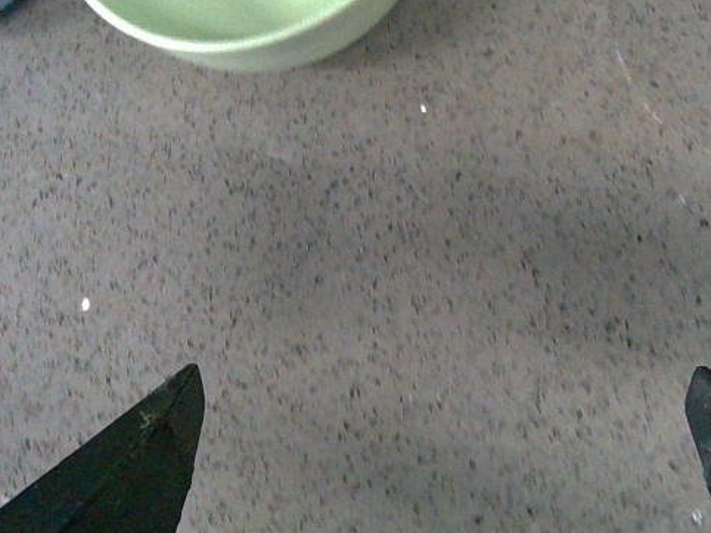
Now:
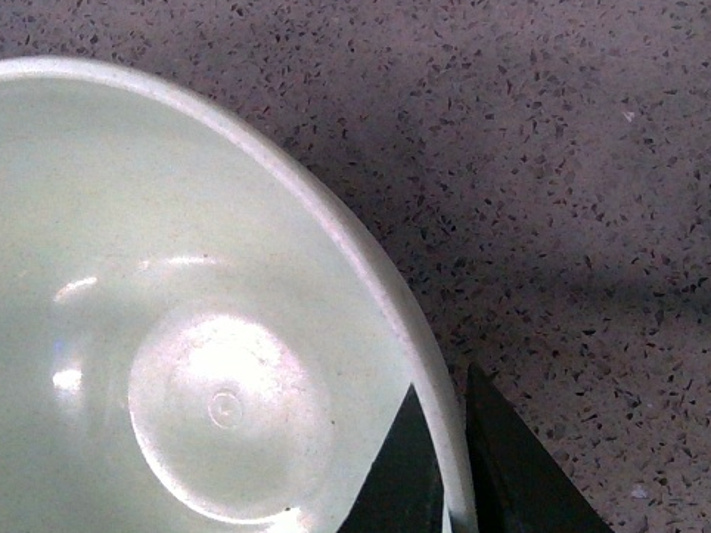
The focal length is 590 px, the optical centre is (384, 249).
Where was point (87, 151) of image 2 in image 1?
out of view
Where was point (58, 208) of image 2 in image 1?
out of view
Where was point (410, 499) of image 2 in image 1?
on the gripper
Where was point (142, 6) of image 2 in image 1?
out of view
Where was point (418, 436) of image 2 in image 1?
on the gripper
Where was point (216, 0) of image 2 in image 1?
out of view
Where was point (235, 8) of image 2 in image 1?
out of view
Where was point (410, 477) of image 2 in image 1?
on the gripper
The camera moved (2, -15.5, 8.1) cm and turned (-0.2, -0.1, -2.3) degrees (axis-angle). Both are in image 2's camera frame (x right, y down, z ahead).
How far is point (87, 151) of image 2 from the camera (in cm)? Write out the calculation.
In image 1: out of view, so can't triangulate
Estimated depth ≈ 10.9 cm
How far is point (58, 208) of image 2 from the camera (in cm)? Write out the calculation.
In image 1: out of view, so can't triangulate
Estimated depth ≈ 12.4 cm
